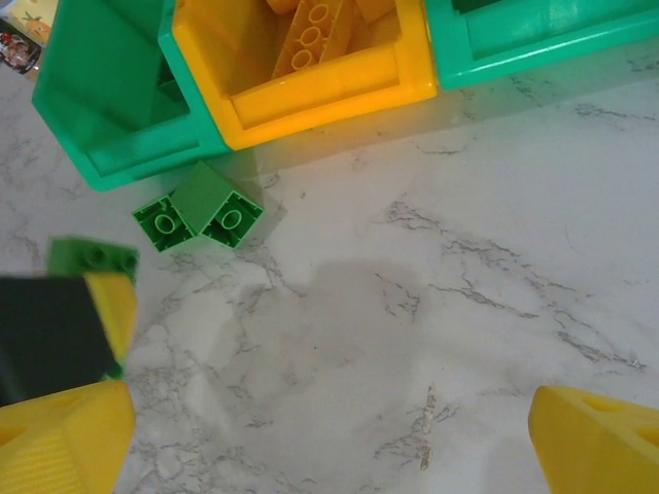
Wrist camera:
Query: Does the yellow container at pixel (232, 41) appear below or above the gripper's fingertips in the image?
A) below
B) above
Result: B
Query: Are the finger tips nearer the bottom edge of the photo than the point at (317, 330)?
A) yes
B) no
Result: A
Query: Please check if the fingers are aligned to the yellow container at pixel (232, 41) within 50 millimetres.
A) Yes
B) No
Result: B
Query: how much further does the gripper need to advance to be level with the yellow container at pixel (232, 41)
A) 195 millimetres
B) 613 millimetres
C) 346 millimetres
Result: A
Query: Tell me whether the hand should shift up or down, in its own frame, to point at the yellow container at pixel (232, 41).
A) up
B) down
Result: A
